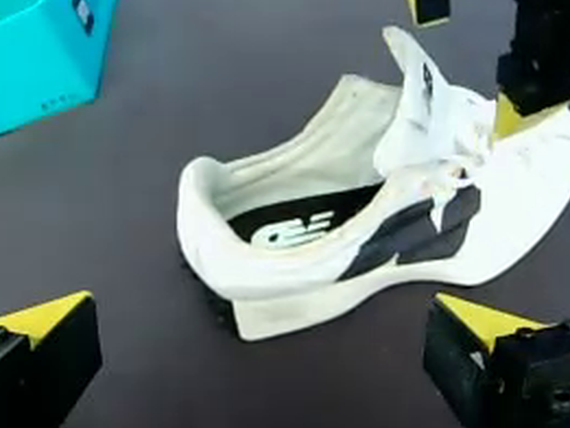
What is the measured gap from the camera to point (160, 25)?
0.57 metres

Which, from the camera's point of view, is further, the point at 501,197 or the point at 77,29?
the point at 77,29

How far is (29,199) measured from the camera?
424 mm

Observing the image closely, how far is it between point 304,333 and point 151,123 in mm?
274

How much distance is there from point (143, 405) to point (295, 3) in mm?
482

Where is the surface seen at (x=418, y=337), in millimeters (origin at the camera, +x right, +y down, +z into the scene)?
(85, 81, 282)

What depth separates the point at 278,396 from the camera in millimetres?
279

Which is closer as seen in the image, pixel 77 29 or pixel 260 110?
pixel 260 110

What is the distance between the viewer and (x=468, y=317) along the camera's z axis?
0.307 ft

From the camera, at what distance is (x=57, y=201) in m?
0.41

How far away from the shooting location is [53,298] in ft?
1.15

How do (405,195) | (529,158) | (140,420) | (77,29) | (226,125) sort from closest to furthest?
(405,195), (529,158), (140,420), (226,125), (77,29)

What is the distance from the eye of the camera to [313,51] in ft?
1.54

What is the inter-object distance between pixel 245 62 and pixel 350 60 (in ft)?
0.38

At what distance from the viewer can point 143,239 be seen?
371 millimetres

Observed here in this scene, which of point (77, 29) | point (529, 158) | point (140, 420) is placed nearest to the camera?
point (529, 158)

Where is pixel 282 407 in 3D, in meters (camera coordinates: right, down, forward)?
(0.000, 0.122, 0.274)

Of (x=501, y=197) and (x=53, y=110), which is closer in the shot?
(x=501, y=197)

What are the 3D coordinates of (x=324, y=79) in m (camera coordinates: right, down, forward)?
(0.039, -0.131, 0.439)

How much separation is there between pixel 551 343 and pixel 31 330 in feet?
0.33

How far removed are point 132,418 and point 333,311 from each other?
15.4 cm

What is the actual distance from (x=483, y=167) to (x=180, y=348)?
230mm

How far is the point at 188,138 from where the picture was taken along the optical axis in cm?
42.9
